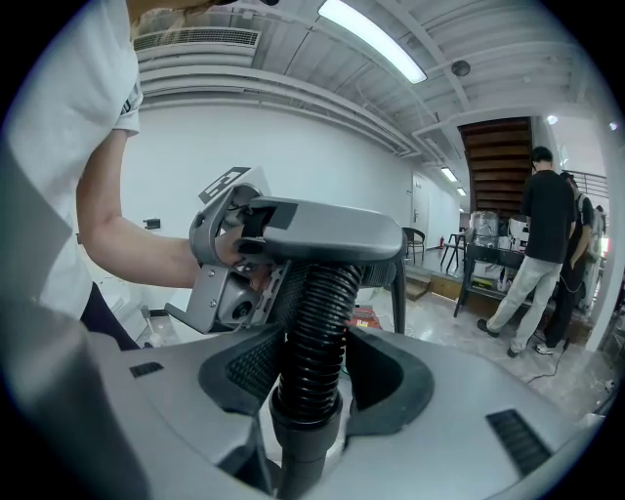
Give a pixel on the hose, and its distance along the optical axis in m. column 315, row 331, 0.08m
